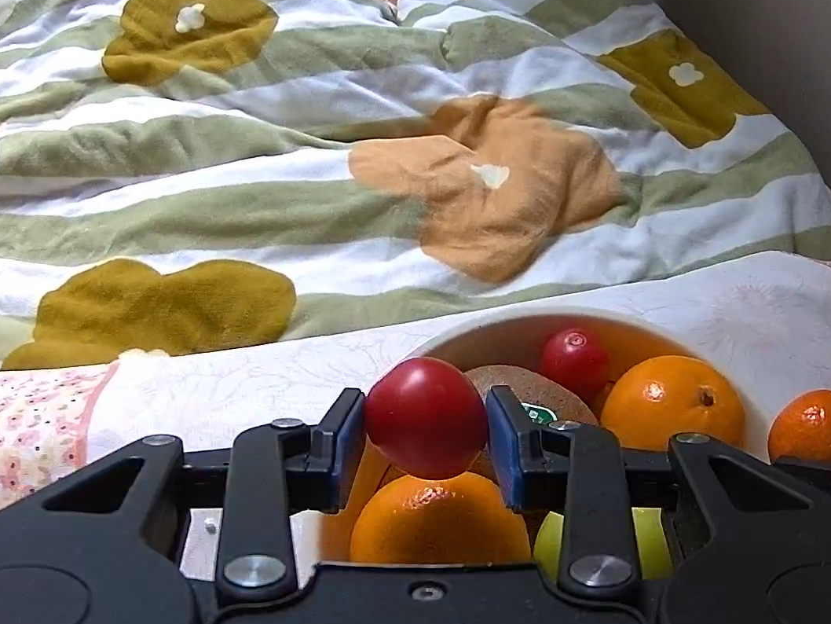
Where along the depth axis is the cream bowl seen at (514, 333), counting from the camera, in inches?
9 inches
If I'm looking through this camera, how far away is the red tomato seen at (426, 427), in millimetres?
138 millimetres
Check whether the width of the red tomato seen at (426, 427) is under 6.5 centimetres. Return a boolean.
true
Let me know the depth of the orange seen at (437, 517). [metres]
0.17 metres
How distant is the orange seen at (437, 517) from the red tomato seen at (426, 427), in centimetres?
5 centimetres
